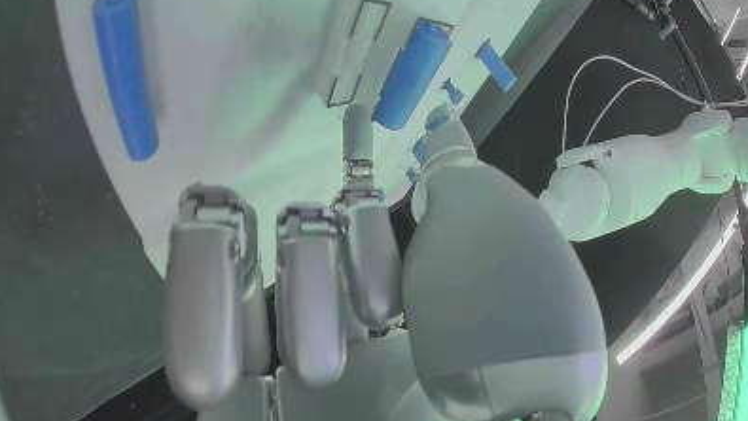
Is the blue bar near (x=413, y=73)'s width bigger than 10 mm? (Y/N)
Y
